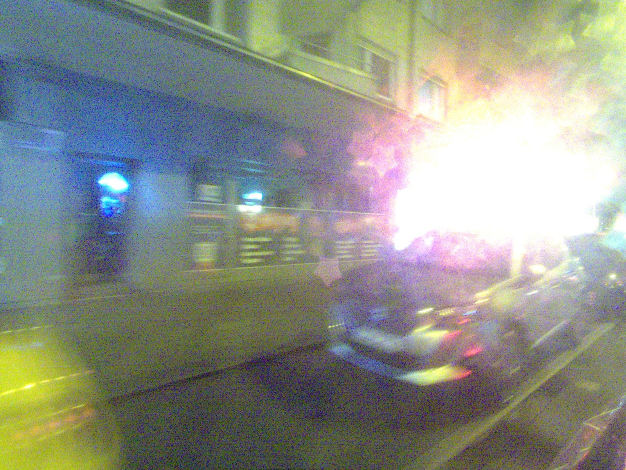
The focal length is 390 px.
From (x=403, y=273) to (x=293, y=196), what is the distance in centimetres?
588

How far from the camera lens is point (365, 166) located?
10.7 meters

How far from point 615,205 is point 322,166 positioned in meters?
57.6

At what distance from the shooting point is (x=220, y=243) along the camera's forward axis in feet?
24.8

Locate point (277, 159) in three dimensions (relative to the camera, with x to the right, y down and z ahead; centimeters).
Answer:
(-78, -158, 844)

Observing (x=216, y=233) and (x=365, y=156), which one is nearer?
(x=216, y=233)

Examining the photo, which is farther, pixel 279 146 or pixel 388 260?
pixel 279 146

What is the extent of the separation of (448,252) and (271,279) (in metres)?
4.11

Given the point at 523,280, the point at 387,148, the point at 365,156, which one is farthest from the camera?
the point at 387,148

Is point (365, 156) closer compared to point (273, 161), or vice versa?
point (273, 161)

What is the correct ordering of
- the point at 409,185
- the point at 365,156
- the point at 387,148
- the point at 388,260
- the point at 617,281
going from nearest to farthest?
the point at 388,260
the point at 617,281
the point at 365,156
the point at 387,148
the point at 409,185

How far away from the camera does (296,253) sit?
8984mm

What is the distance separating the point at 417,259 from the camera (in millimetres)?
4916

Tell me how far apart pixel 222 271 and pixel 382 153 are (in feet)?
19.7

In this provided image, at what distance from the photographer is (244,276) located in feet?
26.1

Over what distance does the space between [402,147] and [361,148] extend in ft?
5.08

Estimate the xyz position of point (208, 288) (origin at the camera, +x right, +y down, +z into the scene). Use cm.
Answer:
(-199, 97, 724)

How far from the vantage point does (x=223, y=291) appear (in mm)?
7075

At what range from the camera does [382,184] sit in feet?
36.8

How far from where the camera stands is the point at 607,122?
158 ft

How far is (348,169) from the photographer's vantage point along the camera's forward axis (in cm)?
1012

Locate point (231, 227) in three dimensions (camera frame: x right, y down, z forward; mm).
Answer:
(-1635, -143, 7709)

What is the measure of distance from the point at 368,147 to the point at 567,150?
1759 cm
